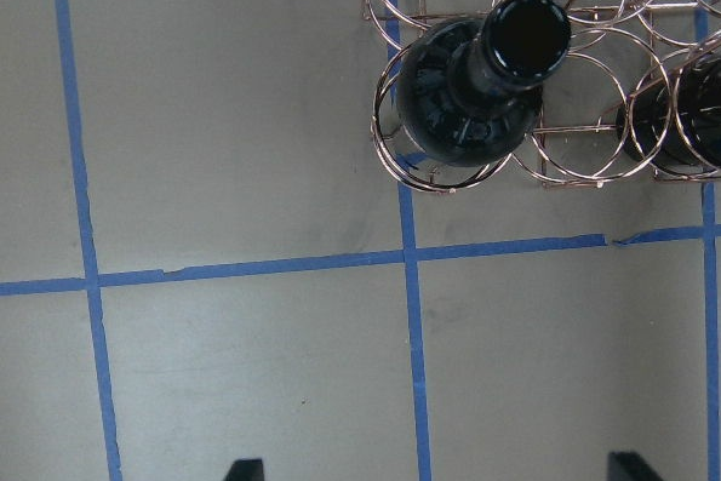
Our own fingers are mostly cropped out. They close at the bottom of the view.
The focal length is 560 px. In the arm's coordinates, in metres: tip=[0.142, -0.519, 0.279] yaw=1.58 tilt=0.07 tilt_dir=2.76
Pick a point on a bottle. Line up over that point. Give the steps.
Bottle: pixel (473, 75)
Going straight down, the gripper lands at: (397, 324)
Error right in the image ≈ 0.022 m
Error up in the image ≈ 0.126 m
Image right, in the arm's axes = (cos(yaw), sin(yaw)) = (cos(1.58), sin(1.58)) = (-0.009, 1.000)
Image up, in the arm's axes = (-sin(yaw), cos(yaw)) = (-1.000, -0.009)
Move = error right × image right + error up × image up = 0.022 × (-0.009, 1.000) + 0.126 × (-1.000, -0.009) = (-0.126, 0.021) m
New position = tip + move = (0.142, -0.519) + (-0.126, 0.021) = (0.016, -0.498) m
Length of the move = √((-0.126)² + 0.021²) = 0.128 m
Lined up before the move (within 0.02 m)? 0.128 ≥ 0.02, so no
